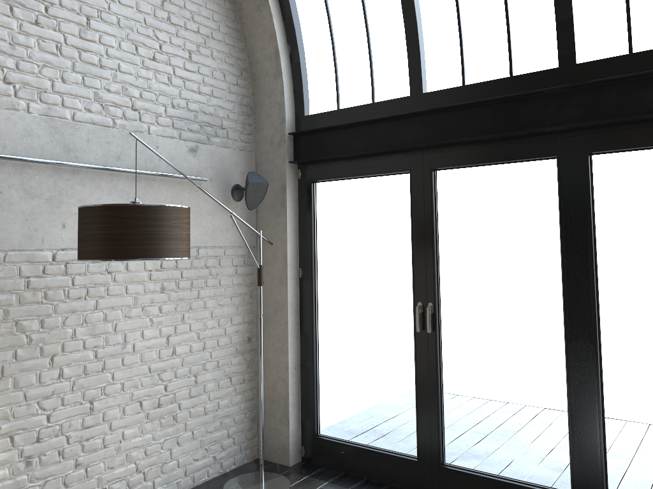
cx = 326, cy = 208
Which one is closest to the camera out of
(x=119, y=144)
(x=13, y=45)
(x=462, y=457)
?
(x=13, y=45)

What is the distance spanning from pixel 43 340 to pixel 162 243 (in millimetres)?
1134

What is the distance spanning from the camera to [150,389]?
3806mm

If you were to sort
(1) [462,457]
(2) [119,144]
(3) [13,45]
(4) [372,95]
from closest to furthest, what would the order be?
(3) [13,45]
(2) [119,144]
(4) [372,95]
(1) [462,457]

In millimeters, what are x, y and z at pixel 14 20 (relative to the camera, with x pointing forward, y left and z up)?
(3218, 1776, 1069)

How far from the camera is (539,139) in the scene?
3514 mm

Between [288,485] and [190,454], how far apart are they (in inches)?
29.0

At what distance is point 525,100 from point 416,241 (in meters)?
1.19

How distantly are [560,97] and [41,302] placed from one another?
3290 mm

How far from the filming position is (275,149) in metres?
4.63

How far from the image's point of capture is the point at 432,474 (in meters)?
3.83

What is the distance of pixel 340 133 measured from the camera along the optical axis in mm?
4359

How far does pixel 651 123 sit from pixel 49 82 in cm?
349

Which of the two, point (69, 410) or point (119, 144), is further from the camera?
point (119, 144)

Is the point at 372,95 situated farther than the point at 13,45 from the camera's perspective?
Yes

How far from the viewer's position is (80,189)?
11.4 feet

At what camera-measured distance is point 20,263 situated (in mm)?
3179

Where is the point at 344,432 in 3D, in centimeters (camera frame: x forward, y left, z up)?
(518, -16, -207)

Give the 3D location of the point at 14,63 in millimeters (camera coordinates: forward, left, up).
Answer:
(3212, 1773, 824)

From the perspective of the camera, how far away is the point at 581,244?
10.9 feet

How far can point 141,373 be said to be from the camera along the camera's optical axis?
3.76m

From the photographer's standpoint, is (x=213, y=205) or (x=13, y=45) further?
(x=213, y=205)

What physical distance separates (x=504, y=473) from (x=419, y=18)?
340 centimetres
